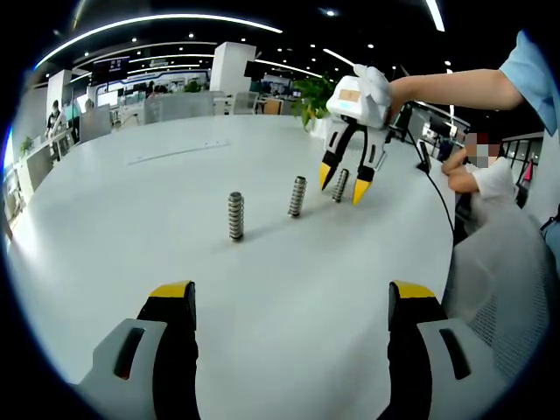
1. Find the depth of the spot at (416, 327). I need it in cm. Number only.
5.3
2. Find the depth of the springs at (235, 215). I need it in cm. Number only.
18.2
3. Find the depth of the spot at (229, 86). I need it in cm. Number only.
433.4
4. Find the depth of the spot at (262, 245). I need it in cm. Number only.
20.1
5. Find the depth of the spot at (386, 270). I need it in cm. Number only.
18.8
